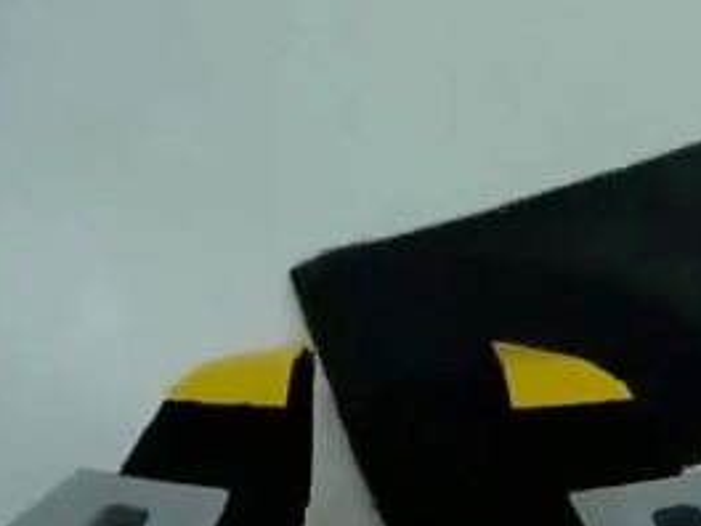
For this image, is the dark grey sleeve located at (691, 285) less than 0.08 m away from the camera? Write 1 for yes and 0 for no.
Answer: 0
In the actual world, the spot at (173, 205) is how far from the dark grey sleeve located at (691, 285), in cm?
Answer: About 16 cm.
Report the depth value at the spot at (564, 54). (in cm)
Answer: About 21 cm.
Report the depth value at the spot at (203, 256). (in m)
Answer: Looks like 0.17 m.
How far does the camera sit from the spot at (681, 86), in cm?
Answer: Depth: 19 cm.
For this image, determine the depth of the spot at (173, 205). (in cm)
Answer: The camera is 18 cm from the spot at (173, 205).
